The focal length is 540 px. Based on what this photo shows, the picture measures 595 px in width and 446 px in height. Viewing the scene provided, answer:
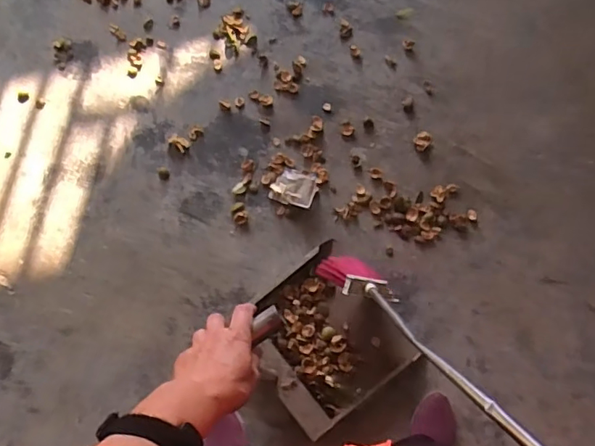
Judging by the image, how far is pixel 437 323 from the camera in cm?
123.8

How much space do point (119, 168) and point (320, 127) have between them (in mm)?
521

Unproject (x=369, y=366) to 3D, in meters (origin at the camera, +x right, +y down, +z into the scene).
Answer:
(0.164, 0.327, 1.217)

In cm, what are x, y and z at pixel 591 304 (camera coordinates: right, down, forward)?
(67.6, 18.9, 123.2)

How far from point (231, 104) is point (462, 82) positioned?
578 mm

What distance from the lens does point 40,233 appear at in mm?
1351

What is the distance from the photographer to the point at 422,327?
1245 millimetres

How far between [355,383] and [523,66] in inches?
36.12

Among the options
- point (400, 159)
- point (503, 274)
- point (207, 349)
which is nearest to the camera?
point (207, 349)

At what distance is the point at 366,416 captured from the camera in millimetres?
1175

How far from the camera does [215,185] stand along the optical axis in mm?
1337

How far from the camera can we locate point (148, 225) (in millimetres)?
1336

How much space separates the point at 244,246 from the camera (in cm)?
128.2

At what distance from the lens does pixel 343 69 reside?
1369 mm

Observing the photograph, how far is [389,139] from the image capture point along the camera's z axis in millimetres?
1321

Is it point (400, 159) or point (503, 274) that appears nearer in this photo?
point (503, 274)

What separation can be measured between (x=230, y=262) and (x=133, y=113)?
0.475 metres

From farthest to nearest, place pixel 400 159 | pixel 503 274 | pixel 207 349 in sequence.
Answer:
1. pixel 400 159
2. pixel 503 274
3. pixel 207 349

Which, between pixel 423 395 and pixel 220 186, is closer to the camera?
pixel 423 395

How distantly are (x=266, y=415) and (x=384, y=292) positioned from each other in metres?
0.373

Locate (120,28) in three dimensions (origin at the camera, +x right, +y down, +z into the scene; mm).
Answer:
(-469, -516, 1433)

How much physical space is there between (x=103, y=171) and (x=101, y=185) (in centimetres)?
3.6
